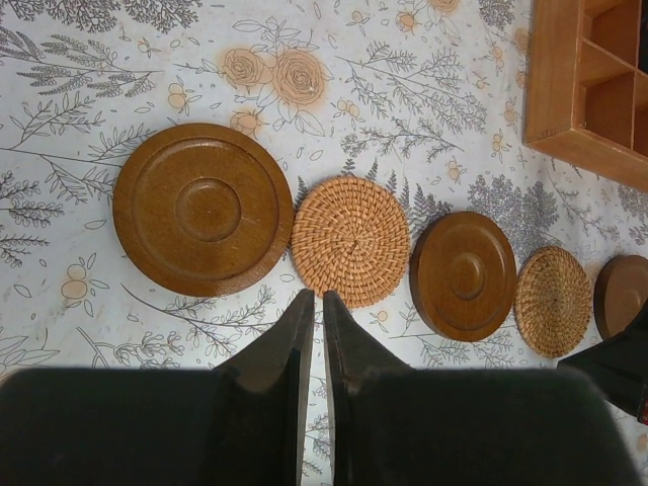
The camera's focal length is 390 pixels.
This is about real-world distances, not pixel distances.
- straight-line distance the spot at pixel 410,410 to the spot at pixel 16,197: 26 centimetres
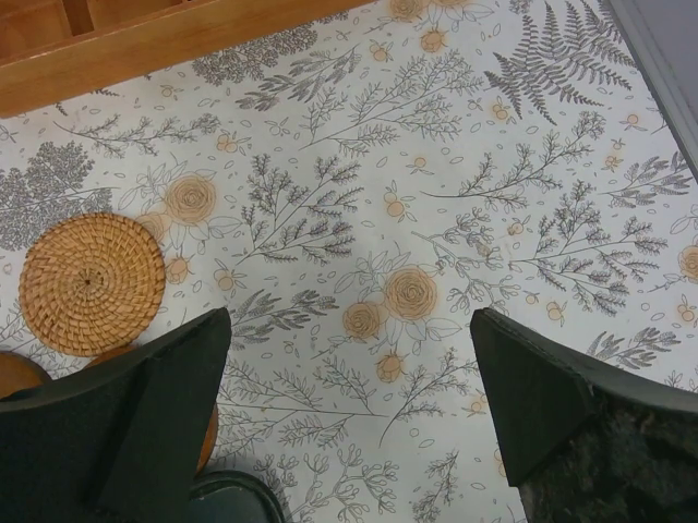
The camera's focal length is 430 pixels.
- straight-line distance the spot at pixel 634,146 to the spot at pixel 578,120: 5 centimetres
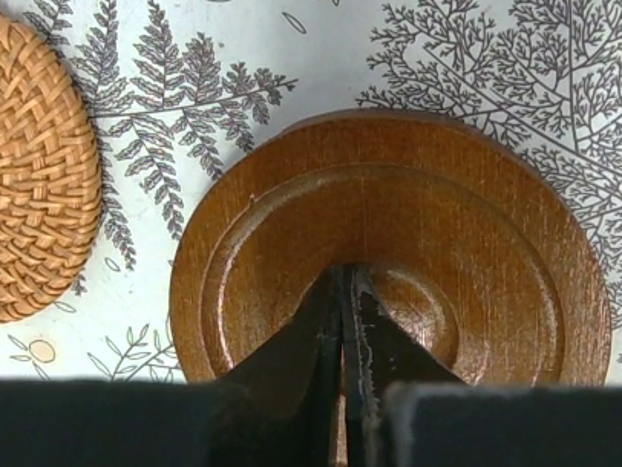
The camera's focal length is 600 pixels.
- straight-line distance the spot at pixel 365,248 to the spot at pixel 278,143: 3 centimetres
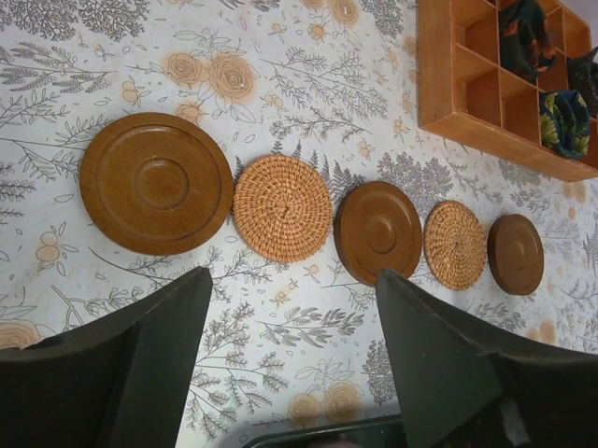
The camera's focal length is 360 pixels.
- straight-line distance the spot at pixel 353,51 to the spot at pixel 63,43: 27 centimetres
